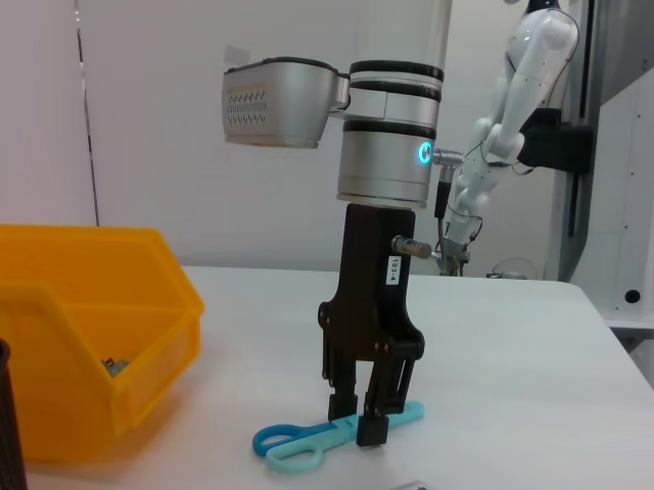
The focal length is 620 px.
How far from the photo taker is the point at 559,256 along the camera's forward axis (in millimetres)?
1931

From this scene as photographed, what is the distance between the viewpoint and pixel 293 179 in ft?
2.60

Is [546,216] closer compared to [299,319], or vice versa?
[299,319]

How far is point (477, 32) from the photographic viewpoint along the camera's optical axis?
244.0 centimetres

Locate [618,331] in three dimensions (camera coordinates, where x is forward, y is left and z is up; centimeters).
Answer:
(190.3, -90.5, -25.3)

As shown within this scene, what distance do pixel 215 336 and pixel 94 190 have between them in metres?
0.36

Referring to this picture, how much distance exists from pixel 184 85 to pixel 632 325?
64.45 inches

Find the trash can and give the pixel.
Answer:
(93, 338)

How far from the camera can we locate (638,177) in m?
1.83

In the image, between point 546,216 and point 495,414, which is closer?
point 495,414

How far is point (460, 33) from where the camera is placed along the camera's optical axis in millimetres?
2451

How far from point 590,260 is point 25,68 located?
5.504 feet

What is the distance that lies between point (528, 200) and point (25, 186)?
2143 mm

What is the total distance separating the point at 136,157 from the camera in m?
0.81

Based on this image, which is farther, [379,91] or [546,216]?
[546,216]

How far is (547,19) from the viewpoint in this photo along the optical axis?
1721mm

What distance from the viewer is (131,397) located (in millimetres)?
362

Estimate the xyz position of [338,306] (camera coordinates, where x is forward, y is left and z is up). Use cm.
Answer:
(37.7, -1.2, -3.6)

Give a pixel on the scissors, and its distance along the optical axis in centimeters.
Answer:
(308, 447), 38.4 centimeters
